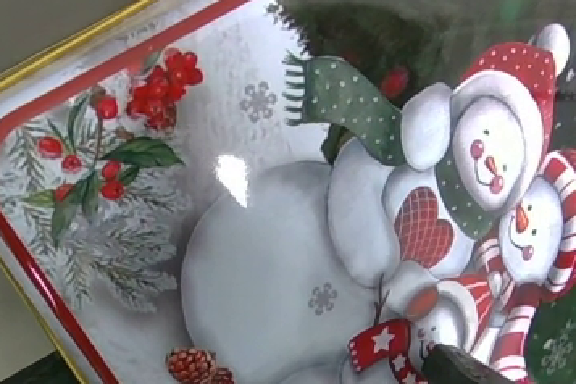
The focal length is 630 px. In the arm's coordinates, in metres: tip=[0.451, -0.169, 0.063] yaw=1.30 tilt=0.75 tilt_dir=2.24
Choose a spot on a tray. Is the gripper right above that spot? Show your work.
Tray: at (389, 136)
Going straight down, the gripper lands at: (255, 362)
Offset right in the image ≈ 0.017 m
Offset up in the image ≈ 0.054 m
Image right, in the arm's axes = (cos(yaw), sin(yaw)) = (cos(1.30), sin(1.30)) = (0.267, 0.964)
Image up, in the arm's axes = (-sin(yaw), cos(yaw)) = (-0.964, 0.267)
Move = offset right * image right + offset up * image up = 0.017 * (0.267, 0.964) + 0.054 * (-0.964, 0.267) = (-0.048, 0.031) m
New position = tip + move = (0.451, -0.169) + (-0.048, 0.031) = (0.403, -0.138) m
Distance to move = sqrt((-0.048)^2 + 0.031^2) = 0.057 m
Lined up (within 0.02 m)? 0.057 >= 0.02, so no
